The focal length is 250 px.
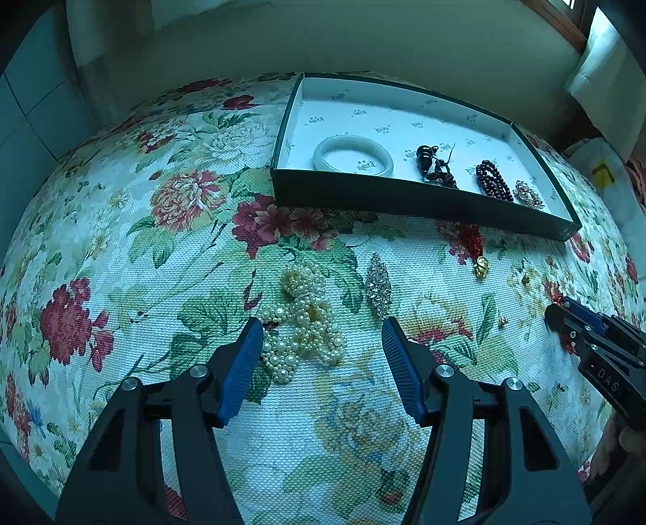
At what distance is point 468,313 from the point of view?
0.145 metres

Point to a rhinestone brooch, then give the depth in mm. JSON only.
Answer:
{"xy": [378, 287], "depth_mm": 141}

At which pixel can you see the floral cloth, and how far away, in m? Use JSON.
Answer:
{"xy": [121, 226], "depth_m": 0.161}

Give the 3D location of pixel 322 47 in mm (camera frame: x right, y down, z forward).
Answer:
(0, -429, 362)

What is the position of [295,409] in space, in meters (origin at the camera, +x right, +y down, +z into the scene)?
(-0.014, 0.077, 0.113)

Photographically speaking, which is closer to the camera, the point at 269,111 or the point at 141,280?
the point at 141,280

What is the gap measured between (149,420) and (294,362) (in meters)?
0.079

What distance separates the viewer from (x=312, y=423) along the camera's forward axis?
109mm

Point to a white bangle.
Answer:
(352, 156)

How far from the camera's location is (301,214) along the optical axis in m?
0.175

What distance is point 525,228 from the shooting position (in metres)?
0.179

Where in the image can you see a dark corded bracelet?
(434, 166)

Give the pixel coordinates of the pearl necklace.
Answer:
(301,319)

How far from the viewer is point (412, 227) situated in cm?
17.5

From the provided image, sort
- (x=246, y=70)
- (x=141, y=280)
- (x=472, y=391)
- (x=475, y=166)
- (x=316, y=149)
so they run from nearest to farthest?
(x=472, y=391)
(x=141, y=280)
(x=316, y=149)
(x=475, y=166)
(x=246, y=70)

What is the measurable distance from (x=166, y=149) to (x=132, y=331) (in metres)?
0.197

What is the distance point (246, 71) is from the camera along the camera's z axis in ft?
1.220

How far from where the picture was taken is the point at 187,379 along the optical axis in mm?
66

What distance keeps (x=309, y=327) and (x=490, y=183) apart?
21.5cm

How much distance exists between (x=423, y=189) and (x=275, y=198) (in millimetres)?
102

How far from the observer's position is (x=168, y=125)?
0.790 ft

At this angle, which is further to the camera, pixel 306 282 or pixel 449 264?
pixel 449 264

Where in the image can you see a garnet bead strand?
[493,184]
